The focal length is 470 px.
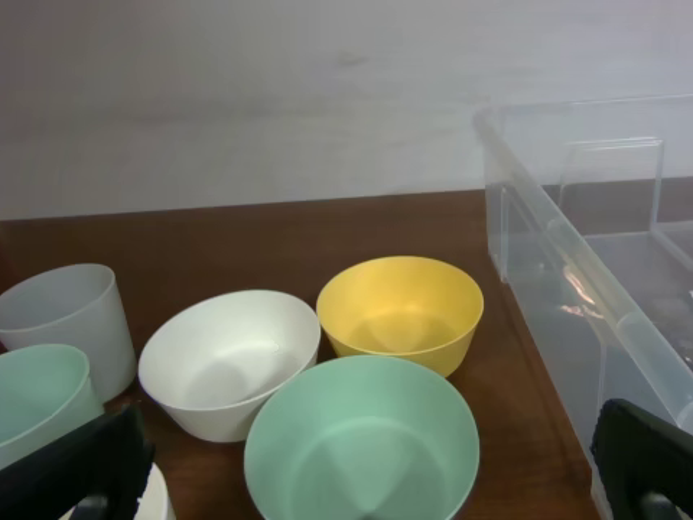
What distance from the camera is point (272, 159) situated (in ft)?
1.986

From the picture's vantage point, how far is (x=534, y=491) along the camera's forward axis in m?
0.249

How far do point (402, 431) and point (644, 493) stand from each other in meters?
0.217

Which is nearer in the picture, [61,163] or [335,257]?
[335,257]

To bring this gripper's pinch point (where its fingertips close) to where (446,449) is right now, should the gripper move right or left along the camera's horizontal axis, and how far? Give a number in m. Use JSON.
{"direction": "right", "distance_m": 0.051}

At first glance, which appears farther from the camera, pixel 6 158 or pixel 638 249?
pixel 6 158

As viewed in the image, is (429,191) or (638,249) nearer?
(638,249)

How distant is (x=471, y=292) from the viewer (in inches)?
13.51

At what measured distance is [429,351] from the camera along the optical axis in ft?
0.964

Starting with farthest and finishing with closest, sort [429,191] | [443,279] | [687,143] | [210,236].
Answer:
[429,191] > [210,236] > [687,143] > [443,279]

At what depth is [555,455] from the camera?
0.267 m

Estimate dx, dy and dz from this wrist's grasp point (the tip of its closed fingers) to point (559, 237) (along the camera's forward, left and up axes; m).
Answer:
(0.130, -0.100, 0.045)

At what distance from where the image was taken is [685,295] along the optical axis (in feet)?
1.211

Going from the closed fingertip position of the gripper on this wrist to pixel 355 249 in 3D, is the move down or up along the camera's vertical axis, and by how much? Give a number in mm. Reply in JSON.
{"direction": "up", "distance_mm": 46}

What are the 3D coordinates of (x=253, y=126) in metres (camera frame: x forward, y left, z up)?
(0.585, 0.114, 0.164)

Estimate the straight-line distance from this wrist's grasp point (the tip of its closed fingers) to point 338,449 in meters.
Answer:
0.205

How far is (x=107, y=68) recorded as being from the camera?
0.560 meters

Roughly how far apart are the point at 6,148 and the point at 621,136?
718 mm

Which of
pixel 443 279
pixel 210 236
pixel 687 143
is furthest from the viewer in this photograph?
pixel 210 236

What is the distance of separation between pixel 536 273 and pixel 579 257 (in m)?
0.104

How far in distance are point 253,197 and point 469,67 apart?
31.6cm

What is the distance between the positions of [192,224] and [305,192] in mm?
147

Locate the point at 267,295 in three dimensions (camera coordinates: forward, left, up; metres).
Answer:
(0.362, 0.059, -0.027)

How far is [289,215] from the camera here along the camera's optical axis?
1.947 feet

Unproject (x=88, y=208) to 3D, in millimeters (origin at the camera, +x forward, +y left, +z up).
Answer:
(656, 348, 69)

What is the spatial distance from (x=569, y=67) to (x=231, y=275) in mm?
447

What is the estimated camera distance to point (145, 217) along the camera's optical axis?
0.640 m
